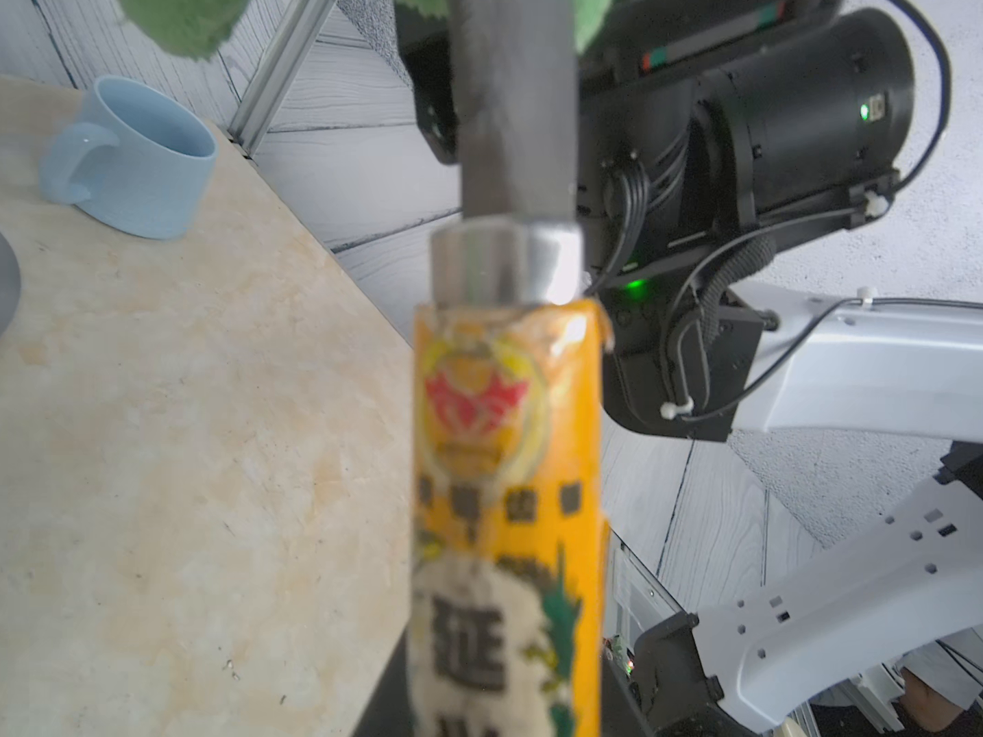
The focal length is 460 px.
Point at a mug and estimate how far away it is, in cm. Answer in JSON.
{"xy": [144, 164], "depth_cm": 35.6}
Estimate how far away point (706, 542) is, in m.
0.640
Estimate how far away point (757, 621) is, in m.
0.330
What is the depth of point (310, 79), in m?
0.613
